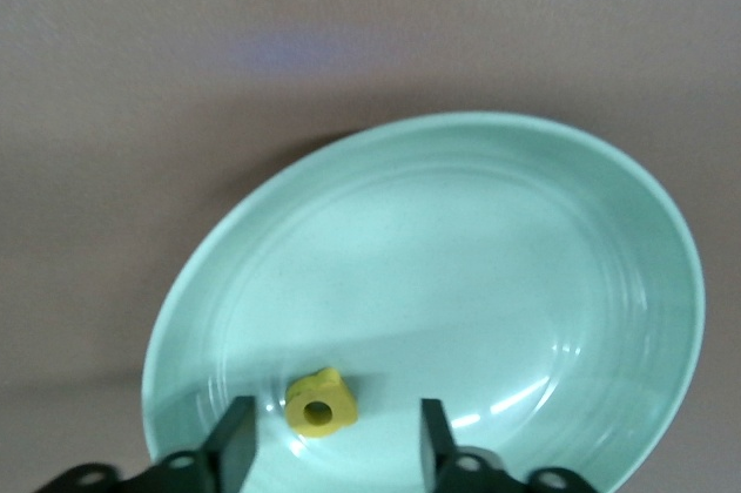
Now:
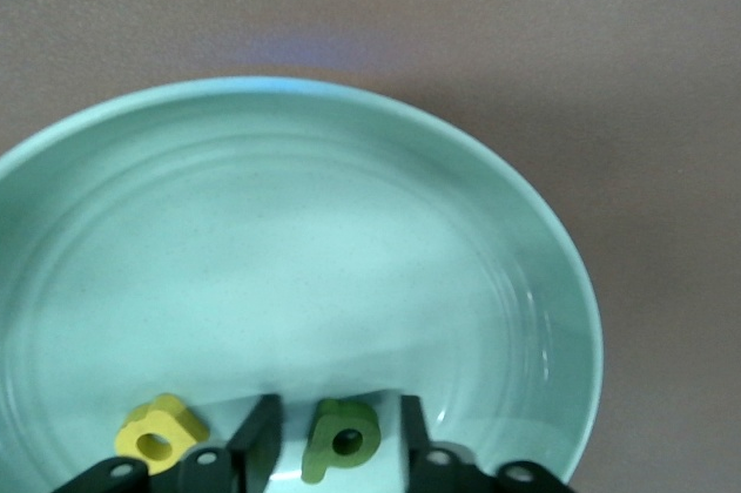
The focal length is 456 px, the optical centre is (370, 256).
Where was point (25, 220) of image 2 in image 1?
[263, 213]
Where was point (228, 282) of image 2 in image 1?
[402, 271]
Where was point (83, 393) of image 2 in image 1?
[260, 364]
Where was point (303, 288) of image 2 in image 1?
[461, 278]
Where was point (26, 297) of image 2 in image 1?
[238, 278]
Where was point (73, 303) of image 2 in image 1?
[271, 285]
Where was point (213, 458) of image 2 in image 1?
on the gripper
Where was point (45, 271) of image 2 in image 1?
[258, 257]
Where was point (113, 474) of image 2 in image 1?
on the gripper
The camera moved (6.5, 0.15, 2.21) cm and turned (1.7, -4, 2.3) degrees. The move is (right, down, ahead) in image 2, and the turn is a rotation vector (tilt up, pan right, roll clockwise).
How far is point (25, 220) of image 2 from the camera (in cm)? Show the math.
Match in image 1: (263, 213)
Lens distortion: small
Corrected for the turn = (263, 213) rotated by (-1.7, 4, -2.3) degrees = (295, 231)
Parallax in x = 295 - 25 = 270 px
Pixels from centre = 295 - 370 = -75 px
Depth = (focal length × move right - pixels from centre × move ahead) / parallax = (456 × 6.5 - (-75) × 2.21) / 270 = (2964 - (-165.75)) / 270 = 3129.75 / 270 = 11.6 cm
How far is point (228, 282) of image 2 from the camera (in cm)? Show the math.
Match in image 1: (402, 271)
Lens distortion: small
Corrected for the turn = (402, 271) rotated by (-1.7, 4, -2.3) degrees = (435, 283)
Parallax in x = 435 - 228 = 207 px
Pixels from centre = 435 - 370 = 65 px
Depth = (focal length × move right - pixels from centre × move ahead) / parallax = (456 × 6.5 - 65 × 2.21) / 207 = (2964 - 143.65) / 207 = 2820.35 / 207 = 13.6 cm
